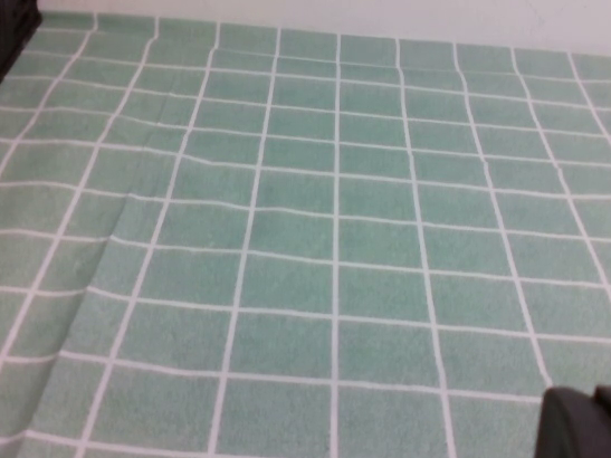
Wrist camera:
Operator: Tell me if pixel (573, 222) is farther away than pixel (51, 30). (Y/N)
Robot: N.
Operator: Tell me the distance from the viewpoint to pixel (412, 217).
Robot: Around 0.378 m.
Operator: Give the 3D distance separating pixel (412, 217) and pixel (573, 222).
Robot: Around 0.093 m.
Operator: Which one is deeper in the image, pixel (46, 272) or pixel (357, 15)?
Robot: Pixel (357, 15).
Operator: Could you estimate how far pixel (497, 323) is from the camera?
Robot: Around 0.324 m.
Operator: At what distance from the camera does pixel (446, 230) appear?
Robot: Around 0.371 m.
